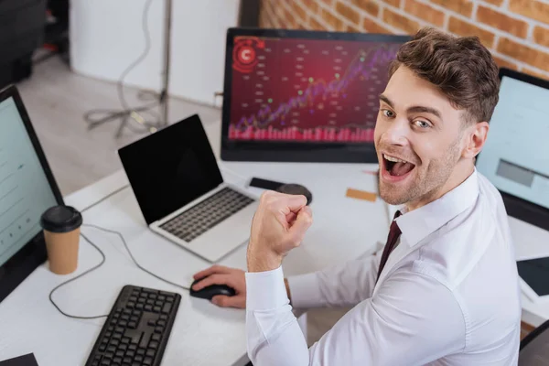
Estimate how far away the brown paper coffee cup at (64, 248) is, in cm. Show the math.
Edges: (61, 232), (61, 275)
Physical span ≈ 9.6 cm
Span in pixels = 275 − 232 = 43 px
Focal length ≈ 680 px
Depth = focal length × physical span / span in pixels = 680 × 9.6 / 43 = 151.8 cm
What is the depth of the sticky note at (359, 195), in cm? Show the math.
Edges: (345, 192), (377, 198)
Physical span ≈ 9.3 cm
Span in pixels = √((377 − 345)² + (198 − 192)²) = 33 px
Depth = focal length × physical span / span in pixels = 680 × 9.3 / 33 = 191.6 cm
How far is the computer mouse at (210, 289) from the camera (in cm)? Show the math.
Edges: (191, 285), (235, 294)
Physical span ≈ 10.2 cm
Span in pixels = √((235 − 191)² + (294 − 285)²) = 45 px
Depth = focal length × physical span / span in pixels = 680 × 10.2 / 45 = 154.1 cm
